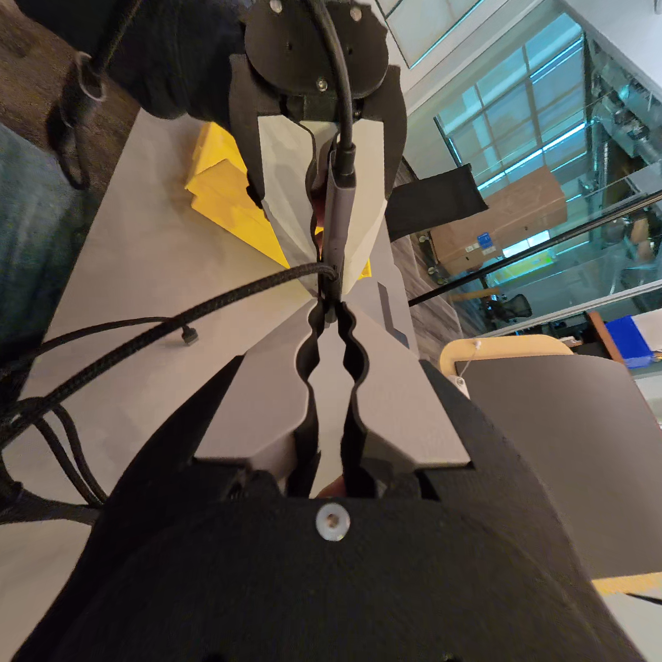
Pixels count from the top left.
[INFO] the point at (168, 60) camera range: 0.20 m.
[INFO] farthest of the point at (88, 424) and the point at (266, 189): The point at (88, 424).
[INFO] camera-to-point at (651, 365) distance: 3.04 m.
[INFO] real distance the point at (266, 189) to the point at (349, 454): 0.32 m.
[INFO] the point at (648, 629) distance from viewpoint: 2.75 m.
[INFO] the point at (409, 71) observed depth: 4.21 m.
